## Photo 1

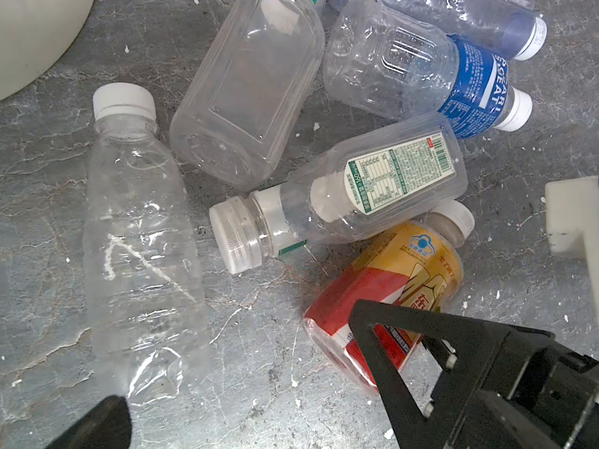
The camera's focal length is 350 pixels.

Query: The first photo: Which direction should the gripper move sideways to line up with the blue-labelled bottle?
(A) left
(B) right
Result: (B)
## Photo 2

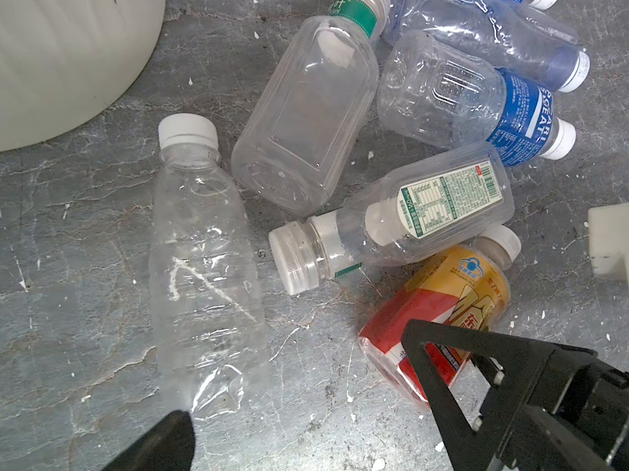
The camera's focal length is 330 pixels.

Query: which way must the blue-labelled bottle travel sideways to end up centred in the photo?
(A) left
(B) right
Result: (A)
